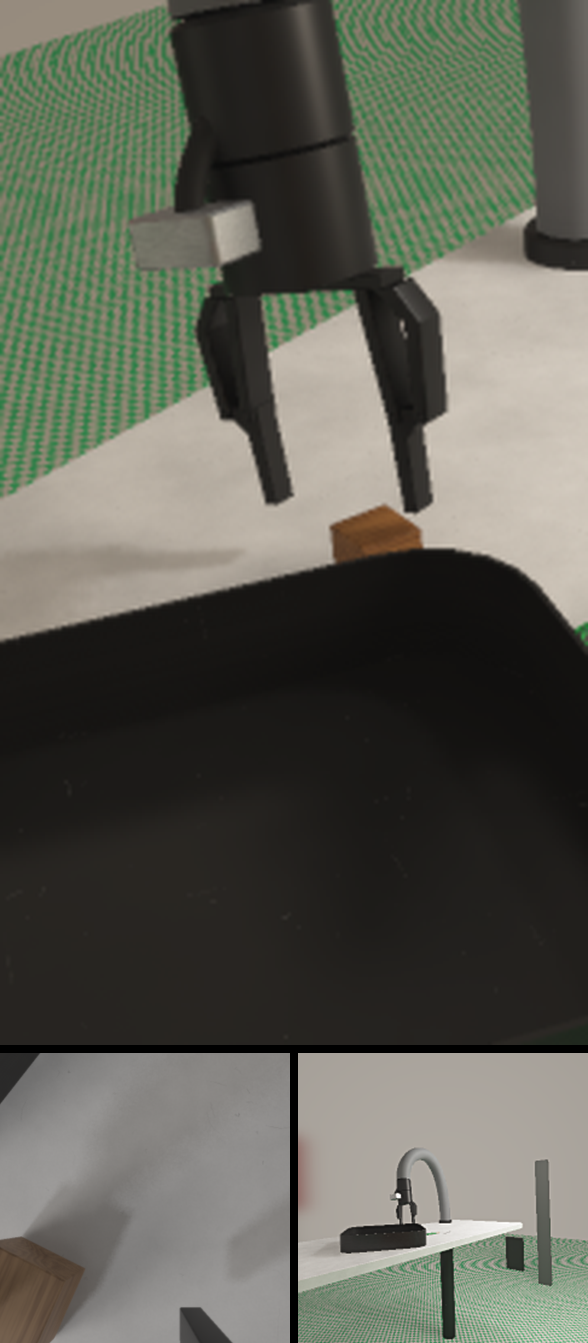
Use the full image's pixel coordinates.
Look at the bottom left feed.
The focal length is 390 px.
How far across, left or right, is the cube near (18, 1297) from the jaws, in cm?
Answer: left: 1.6
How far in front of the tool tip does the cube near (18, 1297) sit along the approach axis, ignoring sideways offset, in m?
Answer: 0.007
